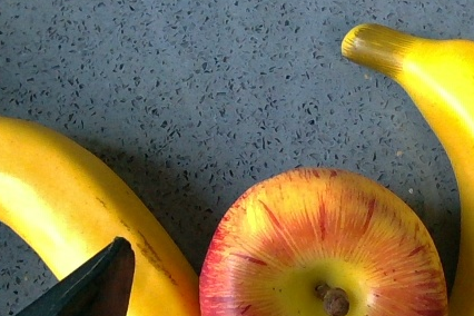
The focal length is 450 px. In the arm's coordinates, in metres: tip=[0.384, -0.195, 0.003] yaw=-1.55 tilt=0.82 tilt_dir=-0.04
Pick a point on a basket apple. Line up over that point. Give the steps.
Basket apple: pixel (325, 290)
Going straight down, the gripper lands at: (298, 257)
Error right in the picture ≈ 0.009 m
Error up in the picture ≈ -0.008 m
Picture right, in the arm's axes = (cos(yaw), sin(yaw)) = (cos(-1.55), sin(-1.55)) = (0.021, -1.000)
Picture up, in the arm's axes = (-sin(yaw), cos(yaw)) = (1.000, 0.021)
Move = error right · picture right + error up · picture up = 0.009 · (0.021, -1.000) + (-0.008) · (1.000, 0.021) = (-0.008, -0.009) m
Goal = tip + move = (0.384, -0.195) + (-0.008, -0.009) = (0.376, -0.204) m
Distance to move = √((-0.008)² + (-0.009)²) = 0.012 m
Lined up before moving (within 0.02 m)? 0.012 < 0.02, so yes
